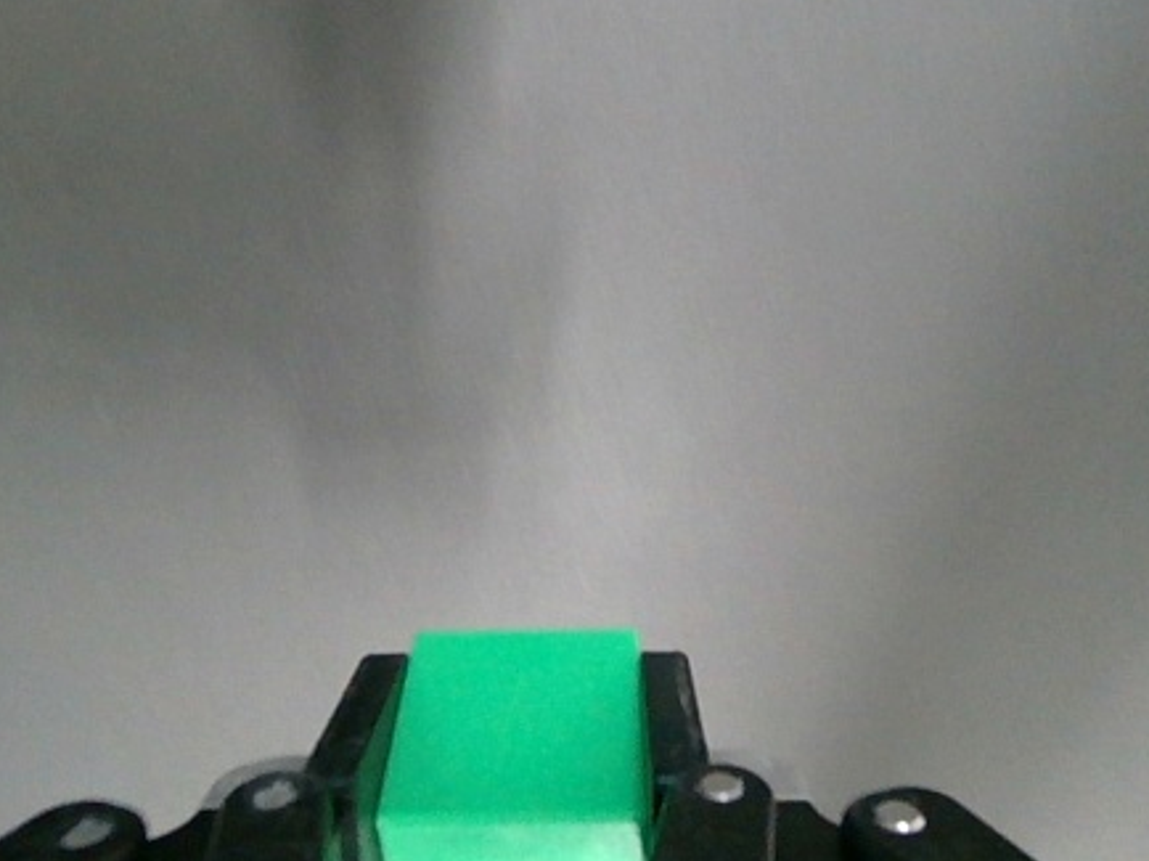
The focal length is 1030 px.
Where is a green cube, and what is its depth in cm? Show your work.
Pixel: (514, 793)
Edge pixels: (379, 806), (647, 806)
Size in the image = 647 - 379 = 268 px
True size: about 3.3 cm
Distance from the camera = focal length * true size / size in the image = 1030 * 3.3 / 268 = 12.7 cm
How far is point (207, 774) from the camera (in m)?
0.321
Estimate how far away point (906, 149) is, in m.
0.229
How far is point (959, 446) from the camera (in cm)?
28.2
